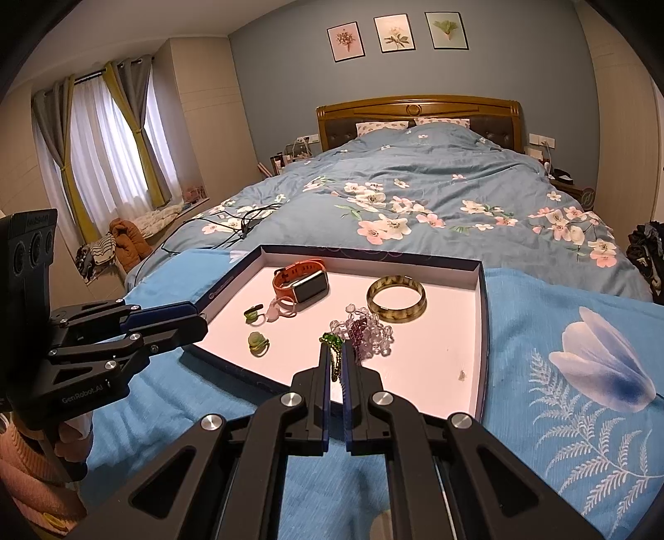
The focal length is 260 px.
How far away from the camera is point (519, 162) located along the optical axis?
912 millimetres

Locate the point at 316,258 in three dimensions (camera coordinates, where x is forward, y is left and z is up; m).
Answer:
(0.324, 0.021, 0.037)

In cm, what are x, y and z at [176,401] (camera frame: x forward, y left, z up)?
(19.9, 15.4, -11.2)

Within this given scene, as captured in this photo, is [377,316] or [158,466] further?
[377,316]

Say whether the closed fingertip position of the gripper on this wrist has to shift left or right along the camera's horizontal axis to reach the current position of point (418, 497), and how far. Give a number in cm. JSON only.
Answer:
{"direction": "right", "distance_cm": 1.8}

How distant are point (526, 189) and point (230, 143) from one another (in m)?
2.71

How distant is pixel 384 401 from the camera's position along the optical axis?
78 millimetres

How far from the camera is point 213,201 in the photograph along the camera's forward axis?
2.31m

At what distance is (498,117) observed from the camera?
1342mm

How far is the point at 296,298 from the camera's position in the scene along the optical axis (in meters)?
0.28

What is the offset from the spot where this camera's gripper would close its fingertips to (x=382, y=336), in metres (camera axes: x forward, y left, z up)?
(0.089, -0.042, -0.006)

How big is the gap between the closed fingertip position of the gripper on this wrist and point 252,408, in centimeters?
11.0

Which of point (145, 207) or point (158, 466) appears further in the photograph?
point (145, 207)

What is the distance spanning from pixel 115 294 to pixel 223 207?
138.6 cm

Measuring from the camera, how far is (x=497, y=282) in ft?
0.80

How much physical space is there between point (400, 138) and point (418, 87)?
67.6cm

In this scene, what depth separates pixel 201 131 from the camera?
1.92 meters

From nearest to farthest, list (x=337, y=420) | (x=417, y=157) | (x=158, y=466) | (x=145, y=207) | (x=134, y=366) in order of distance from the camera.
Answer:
(x=158, y=466) → (x=134, y=366) → (x=337, y=420) → (x=417, y=157) → (x=145, y=207)

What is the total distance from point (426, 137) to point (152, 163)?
2.42 meters

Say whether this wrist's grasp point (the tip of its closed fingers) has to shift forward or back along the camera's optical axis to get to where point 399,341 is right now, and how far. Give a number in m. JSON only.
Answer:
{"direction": "forward", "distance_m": 0.091}

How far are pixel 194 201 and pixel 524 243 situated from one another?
2694 mm

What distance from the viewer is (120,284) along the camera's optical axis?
1.53m

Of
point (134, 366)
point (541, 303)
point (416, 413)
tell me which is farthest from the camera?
point (541, 303)

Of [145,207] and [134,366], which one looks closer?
[134,366]

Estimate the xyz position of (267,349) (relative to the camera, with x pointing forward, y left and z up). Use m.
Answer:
(0.240, 0.064, -0.061)

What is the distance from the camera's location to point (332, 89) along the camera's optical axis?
184.3 cm

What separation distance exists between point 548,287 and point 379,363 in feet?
0.72
